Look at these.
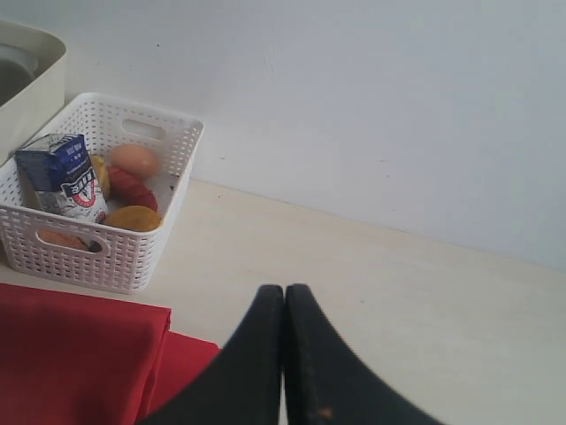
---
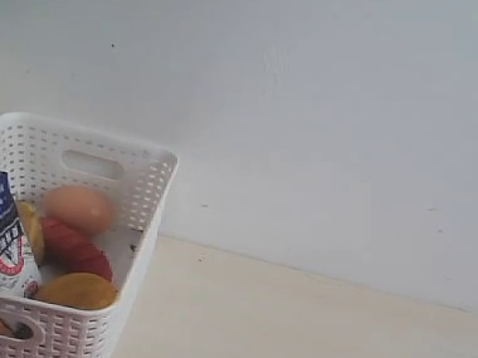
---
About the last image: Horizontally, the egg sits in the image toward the left.
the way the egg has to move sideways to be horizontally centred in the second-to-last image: right.
